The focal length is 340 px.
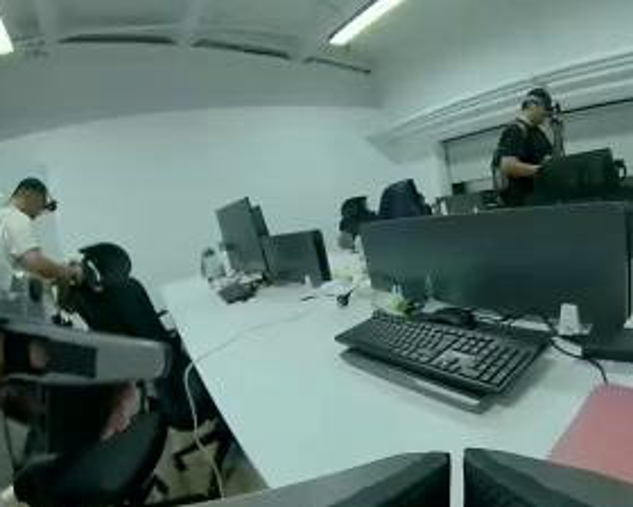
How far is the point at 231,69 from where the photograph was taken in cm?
415.7

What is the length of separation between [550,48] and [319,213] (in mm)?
3312

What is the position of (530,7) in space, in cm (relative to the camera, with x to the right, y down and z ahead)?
(193.1, -264.6, 266.2)

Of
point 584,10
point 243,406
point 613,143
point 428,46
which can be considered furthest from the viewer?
point 428,46

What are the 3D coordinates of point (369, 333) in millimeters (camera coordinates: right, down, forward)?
(107, 171, 721)

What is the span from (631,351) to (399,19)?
469.2cm

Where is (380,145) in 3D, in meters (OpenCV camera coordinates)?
(0.905, -1.647, 5.123)

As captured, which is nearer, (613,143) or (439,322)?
(439,322)

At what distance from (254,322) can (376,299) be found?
487 mm

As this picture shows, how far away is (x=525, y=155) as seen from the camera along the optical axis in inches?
80.78

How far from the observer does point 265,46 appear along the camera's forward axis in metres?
4.322

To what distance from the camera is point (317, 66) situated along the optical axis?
471.6cm

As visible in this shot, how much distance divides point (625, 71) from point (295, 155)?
12.504 feet

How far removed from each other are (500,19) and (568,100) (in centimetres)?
120.4

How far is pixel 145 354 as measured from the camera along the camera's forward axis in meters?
0.232

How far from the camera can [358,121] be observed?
4.973m

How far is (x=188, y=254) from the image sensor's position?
12.605 feet

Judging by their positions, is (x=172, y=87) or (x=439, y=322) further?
(x=172, y=87)

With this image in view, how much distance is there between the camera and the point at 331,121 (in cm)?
475.1

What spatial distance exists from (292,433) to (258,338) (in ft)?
1.800

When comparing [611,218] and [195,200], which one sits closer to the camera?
[611,218]

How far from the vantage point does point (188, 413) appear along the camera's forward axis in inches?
55.70

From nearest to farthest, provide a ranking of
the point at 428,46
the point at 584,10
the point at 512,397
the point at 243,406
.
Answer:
the point at 512,397 < the point at 243,406 < the point at 584,10 < the point at 428,46
